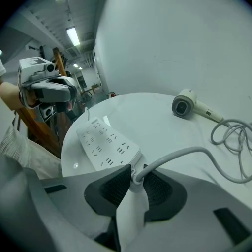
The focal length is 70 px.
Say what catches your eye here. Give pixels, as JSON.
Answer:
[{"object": "white plug", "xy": [131, 207]}]

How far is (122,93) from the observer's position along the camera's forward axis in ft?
4.02

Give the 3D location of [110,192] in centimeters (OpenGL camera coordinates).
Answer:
(-1.7, -6.5, -5.7)

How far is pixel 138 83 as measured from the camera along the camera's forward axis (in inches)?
25.20

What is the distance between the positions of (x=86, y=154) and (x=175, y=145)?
0.21 metres

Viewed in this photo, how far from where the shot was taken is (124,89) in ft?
3.51

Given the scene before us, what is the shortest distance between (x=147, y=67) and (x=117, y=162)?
60.2 cm

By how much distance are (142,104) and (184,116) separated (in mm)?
182

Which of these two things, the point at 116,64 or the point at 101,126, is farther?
the point at 116,64

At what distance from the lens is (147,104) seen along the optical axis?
30.7 centimetres

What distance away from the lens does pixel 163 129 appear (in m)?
0.19

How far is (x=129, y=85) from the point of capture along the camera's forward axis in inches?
33.67

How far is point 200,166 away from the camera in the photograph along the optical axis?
0.303 ft

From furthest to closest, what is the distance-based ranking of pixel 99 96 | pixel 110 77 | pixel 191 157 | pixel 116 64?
pixel 99 96 > pixel 110 77 > pixel 116 64 > pixel 191 157

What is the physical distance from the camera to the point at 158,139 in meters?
0.17

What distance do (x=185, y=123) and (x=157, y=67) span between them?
0.40 metres

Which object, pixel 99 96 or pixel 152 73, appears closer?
pixel 152 73

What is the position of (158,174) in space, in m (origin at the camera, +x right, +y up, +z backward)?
(0.034, -0.053, -0.066)
